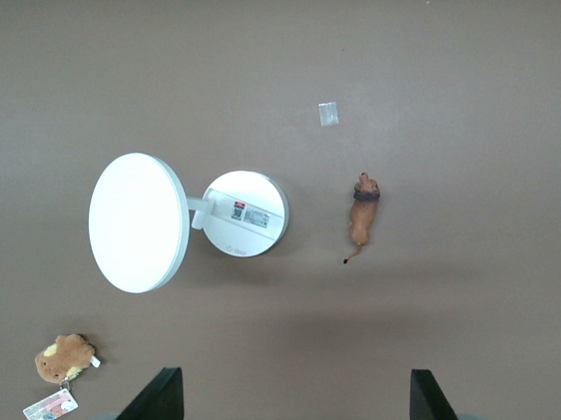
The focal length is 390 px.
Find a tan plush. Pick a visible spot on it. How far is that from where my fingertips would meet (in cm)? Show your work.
Where the fingertips would meet: at (298, 377), depth: about 16.4 cm
Tan plush: at (63, 359), depth: about 56.3 cm
Forward = object depth - fingertip depth = 56.3 - 16.4 = 39.9 cm
Right of the fingertips: about -37.1 cm
Down from the fingertips: about 12.6 cm
Total distance = sqrt(forward^2 + right^2 + down^2) = sqrt(39.9^2 + (-37.1)^2 + 12.6^2) = 55.9 cm
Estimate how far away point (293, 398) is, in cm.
58.1
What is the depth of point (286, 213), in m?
0.531
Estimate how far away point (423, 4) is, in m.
0.503
